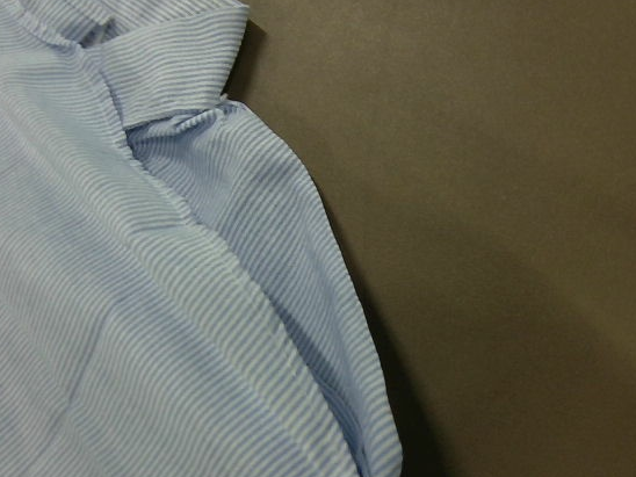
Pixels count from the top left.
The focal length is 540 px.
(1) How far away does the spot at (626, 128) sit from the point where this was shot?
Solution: 6.9 in from the camera.
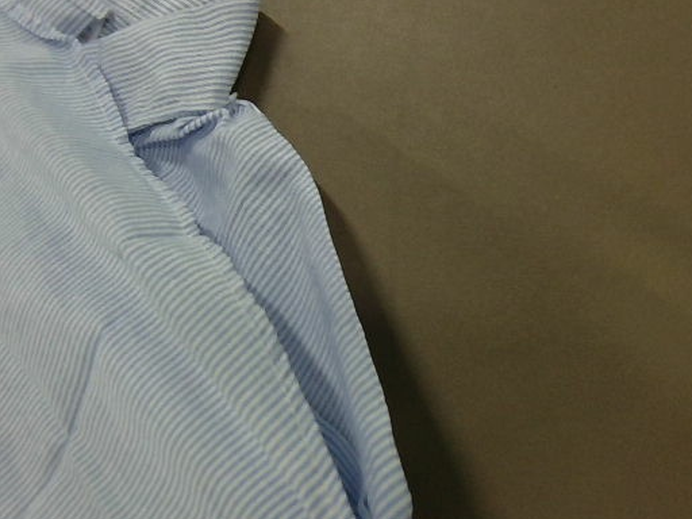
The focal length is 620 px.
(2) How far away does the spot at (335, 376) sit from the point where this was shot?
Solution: 7.7 in from the camera.
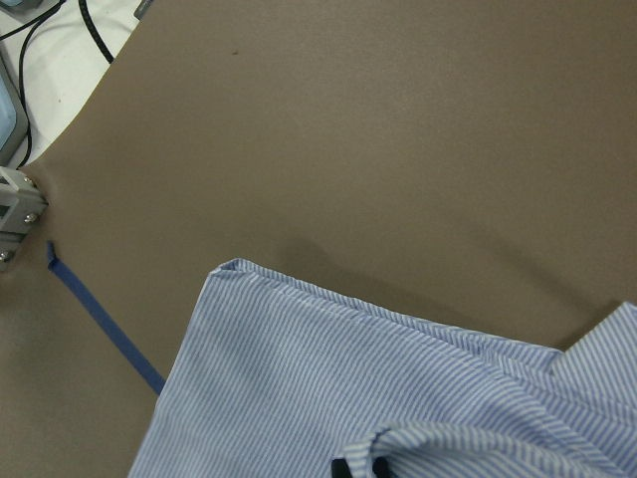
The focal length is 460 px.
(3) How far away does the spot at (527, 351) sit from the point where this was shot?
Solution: 8.2 in from the camera.
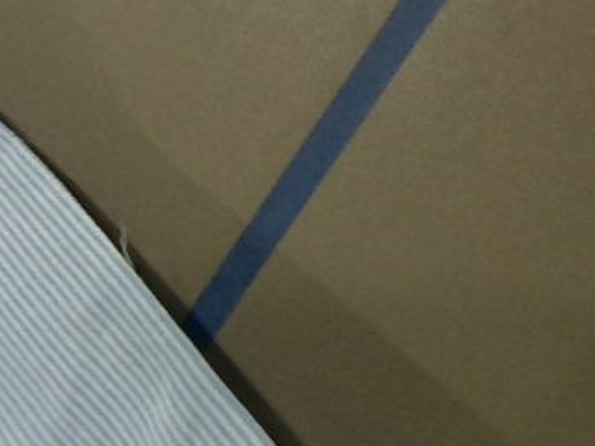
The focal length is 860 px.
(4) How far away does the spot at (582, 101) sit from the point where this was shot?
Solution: 7.1 in from the camera.
